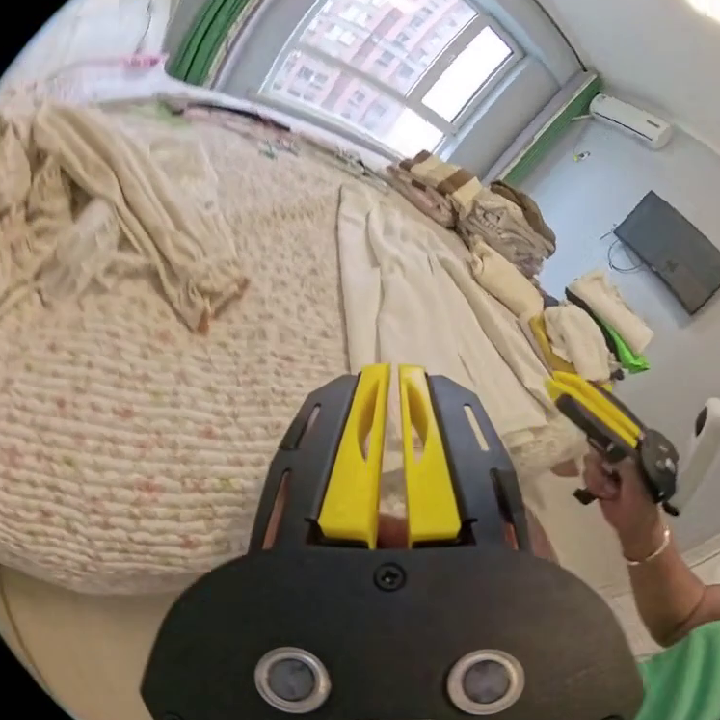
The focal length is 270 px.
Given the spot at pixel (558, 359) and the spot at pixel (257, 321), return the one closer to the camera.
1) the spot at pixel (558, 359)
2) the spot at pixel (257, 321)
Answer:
2
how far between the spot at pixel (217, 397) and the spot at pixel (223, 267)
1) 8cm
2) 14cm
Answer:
2
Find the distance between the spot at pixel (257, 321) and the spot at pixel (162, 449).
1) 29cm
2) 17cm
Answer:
2
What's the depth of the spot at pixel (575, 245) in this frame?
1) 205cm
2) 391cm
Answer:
1
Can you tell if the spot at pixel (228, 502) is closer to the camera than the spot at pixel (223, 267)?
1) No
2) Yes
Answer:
2
